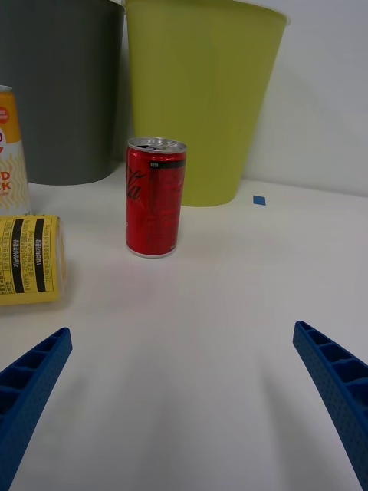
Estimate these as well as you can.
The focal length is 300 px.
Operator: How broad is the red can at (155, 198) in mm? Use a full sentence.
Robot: The real-world width of the red can at (155, 198) is close to 51 mm.
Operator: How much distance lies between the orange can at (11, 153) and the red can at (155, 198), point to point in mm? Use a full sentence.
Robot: Between the orange can at (11, 153) and the red can at (155, 198), the distance is 144 mm.
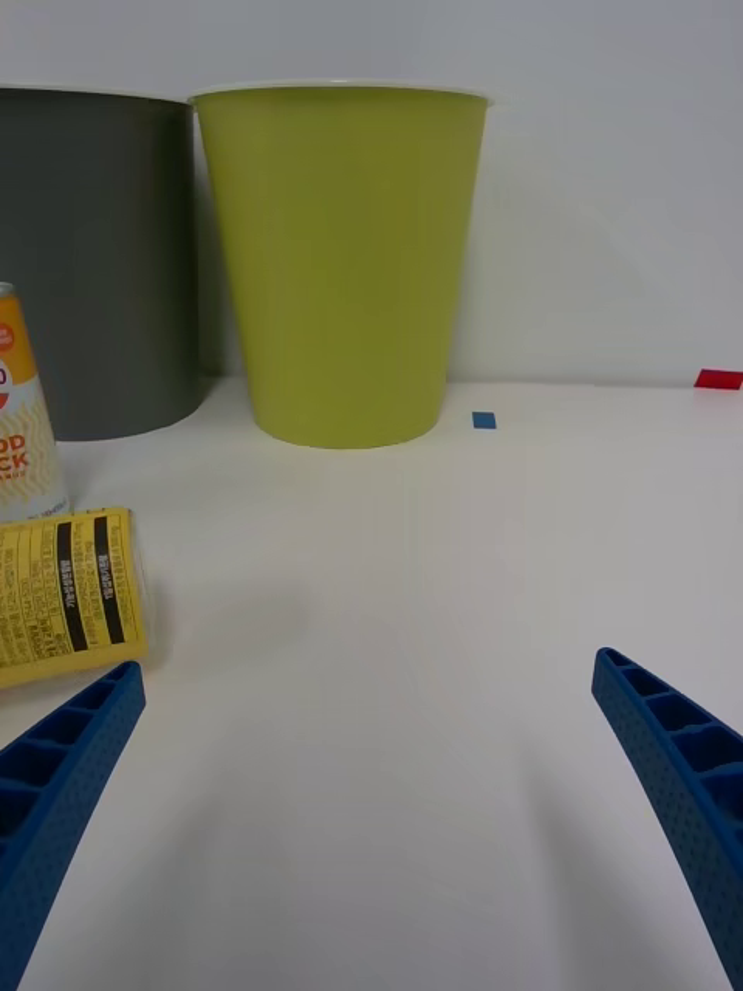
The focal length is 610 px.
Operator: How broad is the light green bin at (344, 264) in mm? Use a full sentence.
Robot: The real-world width of the light green bin at (344, 264) is close to 170 mm.
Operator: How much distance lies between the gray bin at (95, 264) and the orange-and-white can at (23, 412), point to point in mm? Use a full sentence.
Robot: Between the gray bin at (95, 264) and the orange-and-white can, the distance is 144 mm.
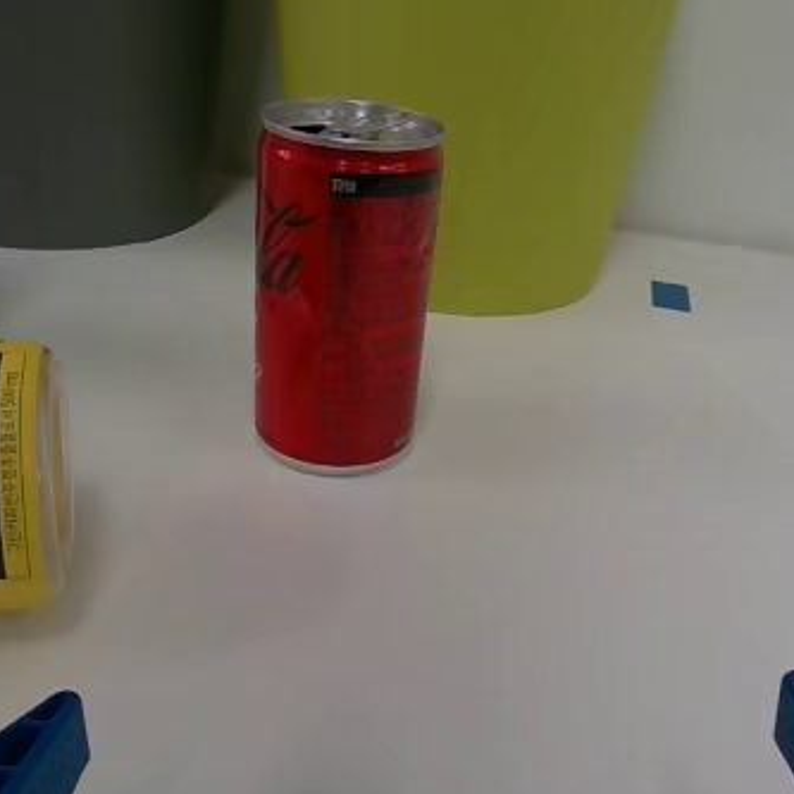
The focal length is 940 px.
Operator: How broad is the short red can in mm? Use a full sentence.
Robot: The real-world width of the short red can is close to 51 mm.
